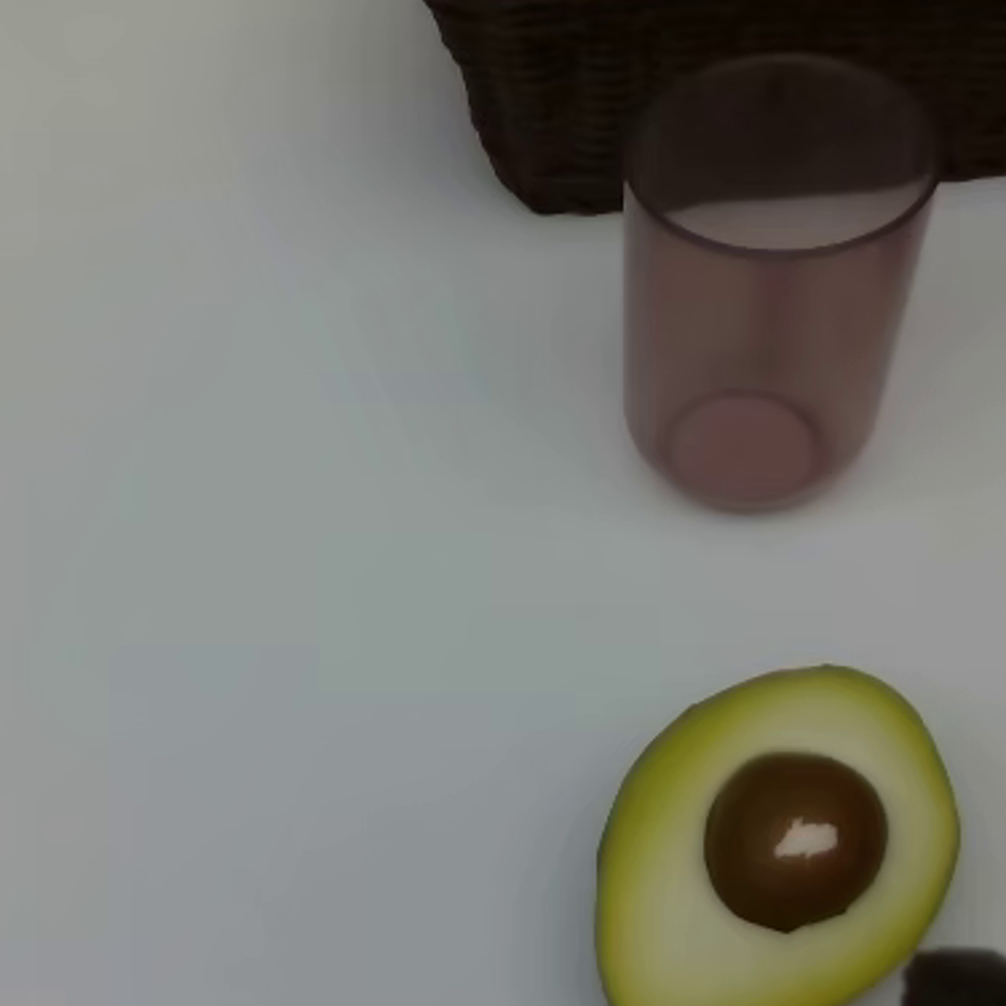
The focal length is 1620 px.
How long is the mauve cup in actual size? 10.2 cm
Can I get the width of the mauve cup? 5.7 cm
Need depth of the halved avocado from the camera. 29.0 cm
